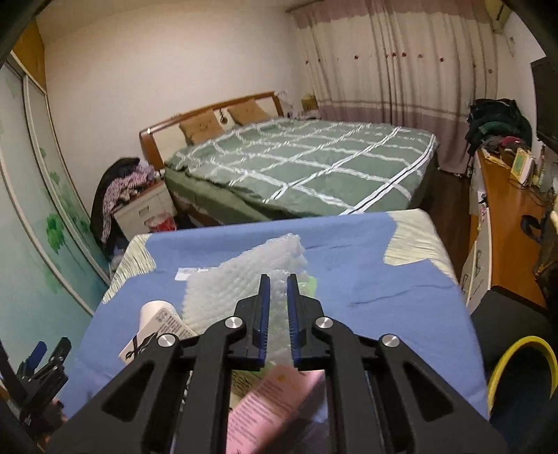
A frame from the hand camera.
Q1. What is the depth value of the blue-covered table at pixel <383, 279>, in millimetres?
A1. 255 mm

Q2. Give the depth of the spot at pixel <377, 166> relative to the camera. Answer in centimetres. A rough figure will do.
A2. 97 cm

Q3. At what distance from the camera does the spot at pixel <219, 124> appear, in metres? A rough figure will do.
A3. 2.16 m

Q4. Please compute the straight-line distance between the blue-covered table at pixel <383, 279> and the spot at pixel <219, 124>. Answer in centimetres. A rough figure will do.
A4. 241 cm

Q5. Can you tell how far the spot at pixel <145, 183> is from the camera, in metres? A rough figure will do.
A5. 1.67 m

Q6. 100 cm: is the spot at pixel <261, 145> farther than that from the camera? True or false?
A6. true

